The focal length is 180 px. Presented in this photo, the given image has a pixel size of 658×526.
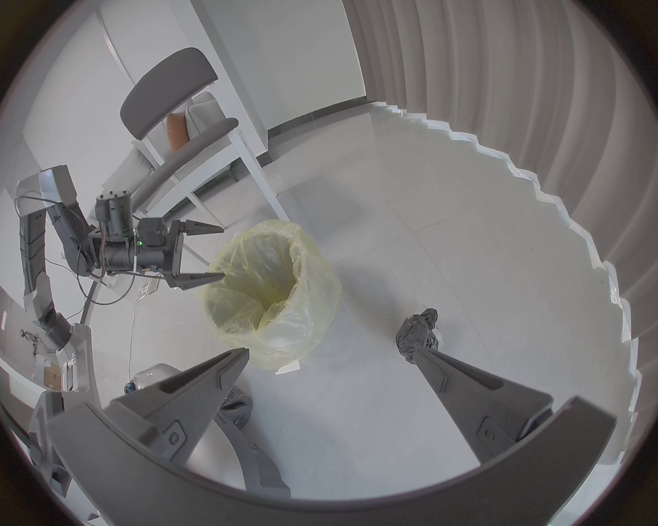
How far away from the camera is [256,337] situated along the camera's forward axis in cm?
24.4

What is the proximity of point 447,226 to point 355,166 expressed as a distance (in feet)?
1.836

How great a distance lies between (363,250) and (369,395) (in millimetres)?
406

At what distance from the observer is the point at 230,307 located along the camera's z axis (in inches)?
11.96

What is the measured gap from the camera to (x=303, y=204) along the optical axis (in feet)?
2.542

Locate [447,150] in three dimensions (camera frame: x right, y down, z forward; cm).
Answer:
(63.9, -60.9, 73.9)

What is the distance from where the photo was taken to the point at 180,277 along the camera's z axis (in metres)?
0.223

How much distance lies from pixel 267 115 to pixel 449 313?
212.0 cm

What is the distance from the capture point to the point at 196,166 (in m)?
0.349

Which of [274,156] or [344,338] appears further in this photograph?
[274,156]

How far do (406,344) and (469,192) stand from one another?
25.90 inches

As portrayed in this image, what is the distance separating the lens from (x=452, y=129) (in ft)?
2.558

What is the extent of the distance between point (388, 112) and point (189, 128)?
1581 mm

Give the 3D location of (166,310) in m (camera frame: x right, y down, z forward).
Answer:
(-0.825, 0.236, 0.693)

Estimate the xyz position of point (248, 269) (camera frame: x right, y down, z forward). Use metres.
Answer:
(-0.175, 0.012, 0.368)

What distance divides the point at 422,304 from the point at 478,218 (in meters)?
0.391

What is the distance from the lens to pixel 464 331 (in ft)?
1.164

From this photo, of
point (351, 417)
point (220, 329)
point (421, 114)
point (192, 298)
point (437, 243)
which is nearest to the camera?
point (220, 329)

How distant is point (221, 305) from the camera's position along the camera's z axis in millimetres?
302

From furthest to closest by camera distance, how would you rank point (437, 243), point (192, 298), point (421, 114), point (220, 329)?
1. point (421, 114)
2. point (192, 298)
3. point (437, 243)
4. point (220, 329)

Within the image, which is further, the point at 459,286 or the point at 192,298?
the point at 192,298

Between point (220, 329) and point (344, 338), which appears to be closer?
point (220, 329)

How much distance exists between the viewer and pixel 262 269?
0.381 metres
